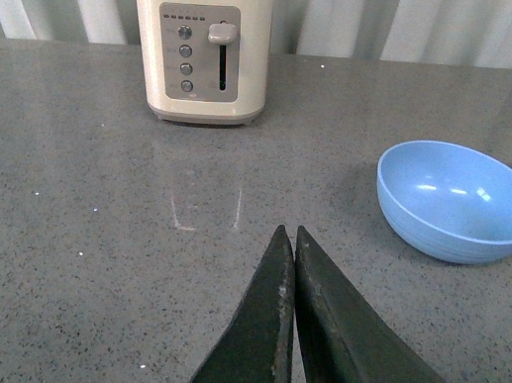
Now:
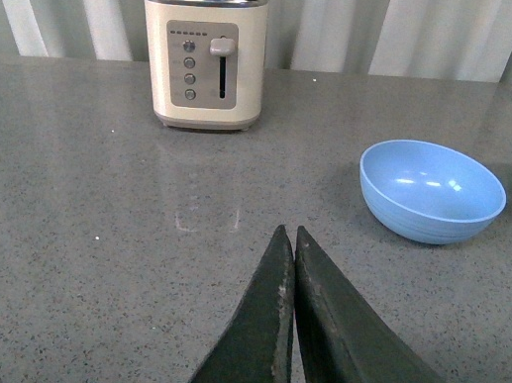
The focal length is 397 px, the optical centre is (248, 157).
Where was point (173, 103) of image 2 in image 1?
[168, 95]
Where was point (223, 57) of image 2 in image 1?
[223, 46]
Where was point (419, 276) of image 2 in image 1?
[444, 302]
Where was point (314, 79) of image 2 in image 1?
[322, 65]
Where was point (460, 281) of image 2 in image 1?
[492, 308]
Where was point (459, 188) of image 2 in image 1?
[488, 198]
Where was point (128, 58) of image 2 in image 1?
[121, 41]
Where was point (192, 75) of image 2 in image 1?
[189, 65]
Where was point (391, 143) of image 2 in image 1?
[412, 144]
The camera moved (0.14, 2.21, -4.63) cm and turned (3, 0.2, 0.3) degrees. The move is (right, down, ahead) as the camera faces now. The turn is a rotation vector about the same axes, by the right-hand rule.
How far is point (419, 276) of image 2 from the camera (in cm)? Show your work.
In image 1: (444, 302)
Lens distortion: small
With the camera's turn undone = (444, 302) rotated by (-3, -0.2, -0.3) degrees = (447, 325)
Shift in y = 325 - 276 = 49 px
Pixels from centre = 325 - 157 = 168 px
Depth = (focal length * move down - pixels from centre * move ahead) / shift = (397 * 2.21 - 168 * (-4.63)) / 49 = (877.37 - (-777.84)) / 49 = 1655.21 / 49 = 33.8 cm
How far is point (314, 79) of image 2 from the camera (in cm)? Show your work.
In image 1: (322, 65)
Lens distortion: small
With the camera's turn undone = (322, 65) rotated by (-3, -0.2, -0.3) degrees = (319, 86)
Shift in y = 86 - 79 = 7 px, too small to triangulate
Estimated depth ~ 74.8 cm
